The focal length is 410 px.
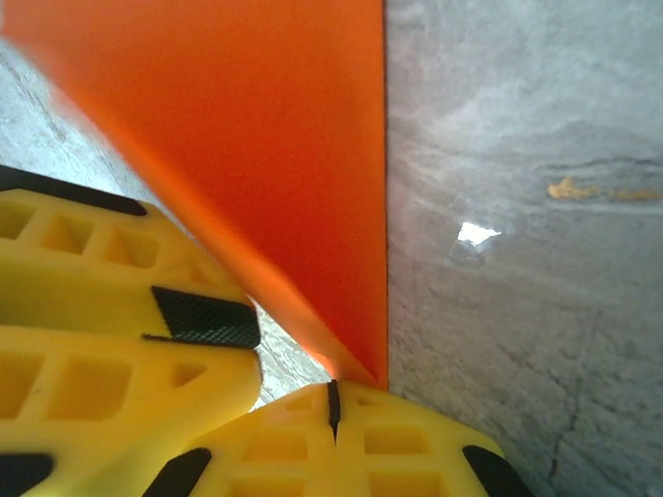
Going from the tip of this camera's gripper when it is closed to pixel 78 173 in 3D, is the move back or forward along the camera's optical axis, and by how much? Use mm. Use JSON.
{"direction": "forward", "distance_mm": 102}

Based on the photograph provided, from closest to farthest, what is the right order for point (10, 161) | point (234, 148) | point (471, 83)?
1. point (471, 83)
2. point (234, 148)
3. point (10, 161)

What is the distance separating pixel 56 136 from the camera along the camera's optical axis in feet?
0.646

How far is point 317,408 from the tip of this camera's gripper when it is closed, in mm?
18

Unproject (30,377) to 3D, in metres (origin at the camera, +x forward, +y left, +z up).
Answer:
(0.062, 0.047, -0.020)

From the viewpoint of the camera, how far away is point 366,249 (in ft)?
0.221

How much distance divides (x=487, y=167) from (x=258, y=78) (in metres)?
0.037

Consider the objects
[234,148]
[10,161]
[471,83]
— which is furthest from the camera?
[10,161]

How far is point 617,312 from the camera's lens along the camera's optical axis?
0.046m

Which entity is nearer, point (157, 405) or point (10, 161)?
point (157, 405)

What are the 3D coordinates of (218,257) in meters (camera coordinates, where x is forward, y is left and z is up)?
(0.089, 0.025, -0.002)

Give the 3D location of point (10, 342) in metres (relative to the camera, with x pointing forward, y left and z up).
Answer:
(0.062, 0.050, -0.015)

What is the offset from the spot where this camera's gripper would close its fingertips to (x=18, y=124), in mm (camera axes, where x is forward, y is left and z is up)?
(165, 204, 115)

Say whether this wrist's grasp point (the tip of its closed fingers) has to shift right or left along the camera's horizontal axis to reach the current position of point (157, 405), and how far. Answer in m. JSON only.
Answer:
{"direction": "left", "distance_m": 0.029}

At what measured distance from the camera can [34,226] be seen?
0.259ft

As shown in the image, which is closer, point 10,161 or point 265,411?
point 265,411

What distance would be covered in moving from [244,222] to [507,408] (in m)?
0.054

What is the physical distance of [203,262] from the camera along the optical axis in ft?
0.295

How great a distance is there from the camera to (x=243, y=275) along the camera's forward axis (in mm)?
87

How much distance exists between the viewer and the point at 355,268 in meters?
0.070

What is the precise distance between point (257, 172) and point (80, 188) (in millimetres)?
50

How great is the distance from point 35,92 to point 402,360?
0.723 ft

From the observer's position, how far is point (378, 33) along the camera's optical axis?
0.174 feet

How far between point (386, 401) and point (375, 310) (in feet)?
0.065

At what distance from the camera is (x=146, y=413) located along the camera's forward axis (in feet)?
0.206

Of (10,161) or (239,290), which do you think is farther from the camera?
(10,161)
